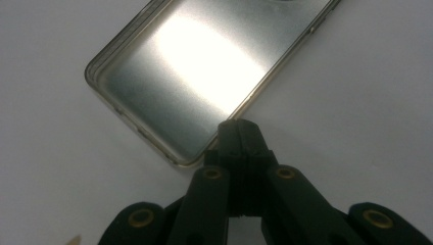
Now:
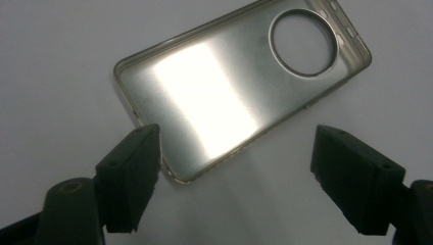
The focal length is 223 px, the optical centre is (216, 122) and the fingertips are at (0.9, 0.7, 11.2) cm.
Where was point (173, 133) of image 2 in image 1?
[168, 114]
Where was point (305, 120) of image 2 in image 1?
[322, 49]
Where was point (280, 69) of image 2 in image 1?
[265, 3]
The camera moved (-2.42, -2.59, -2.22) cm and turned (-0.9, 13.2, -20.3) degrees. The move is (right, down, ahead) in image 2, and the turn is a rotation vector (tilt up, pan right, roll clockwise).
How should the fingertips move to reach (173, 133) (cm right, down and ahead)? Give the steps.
In image 1: (168, 114)
Lens distortion: small
With the camera's turn undone = (168, 114) rotated by (0.9, -13.2, 20.3) degrees = (119, 83)
Shift in x = 119 - 173 = -54 px
Pixels from centre = 119 - 216 = -97 px
Depth = (focal length · move right - pixels from centre · move ahead) / shift = (223 · (-2.42) - (-97) · (-2.22)) / (-54) = (-539.66 - 215.34) / (-54) = -755 / (-54) = 14.0 cm
Right of the camera = (x - centre x) · depth / focal length = (173 - 216) · 14.0 / 223 = -2.7 cm
Down from the camera = (y - centre y) · depth / focal length = (133 - 122) · 14.0 / 223 = 0.7 cm
From the fingertips = (right, down, depth) - fingertips = (-2.7, 0.7, 14.0) - (0.9, 0.7, 11.2) = (-3.6, 0.0, 2.8) cm
If I closed now, would that point be between the fingertips? no
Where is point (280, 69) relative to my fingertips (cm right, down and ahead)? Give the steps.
In image 1: (265, 3)
Lens distortion: small
With the camera's turn undone = (265, 3) rotated by (0.9, -13.2, 20.3) degrees = (251, 19)
Shift in y = 19 - 69 = -50 px
Pixels from centre = 19 - 122 = -103 px
Depth = (focal length · move down - pixels from centre · move ahead) / shift = (223 · (-2.59) - (-103) · (-2.22)) / (-50) = (-577.57 - 228.66) / (-50) = -806.23 / (-50) = 16.1 cm
Right of the camera = (x - centre x) · depth / focal length = (280 - 216) · 16.1 / 223 = 4.6 cm
Down from the camera = (y - centre y) · depth / focal length = (69 - 122) · 16.1 / 223 = -3.8 cm
From the fingertips = (right, down, depth) - fingertips = (4.6, -3.8, 16.1) - (0.9, 0.7, 11.2) = (3.7, -4.5, 4.9) cm
If I closed now, would that point be between the fingertips? no
